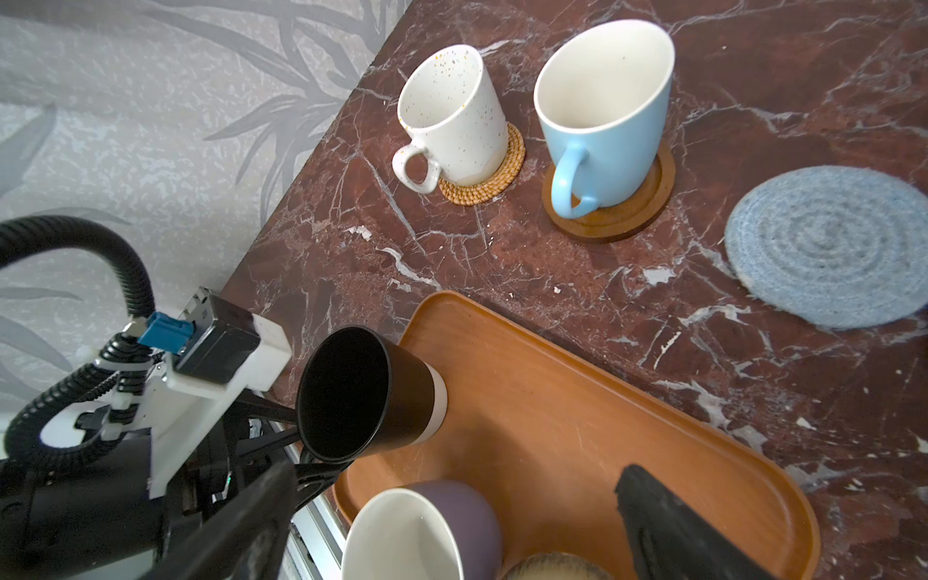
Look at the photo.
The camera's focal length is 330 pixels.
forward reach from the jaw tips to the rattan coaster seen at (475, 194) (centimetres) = 31.1
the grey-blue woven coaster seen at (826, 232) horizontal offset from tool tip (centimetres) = 25.4 to the right
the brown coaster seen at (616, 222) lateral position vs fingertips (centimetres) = 14.5 to the right
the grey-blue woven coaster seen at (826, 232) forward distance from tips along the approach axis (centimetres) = 14.8
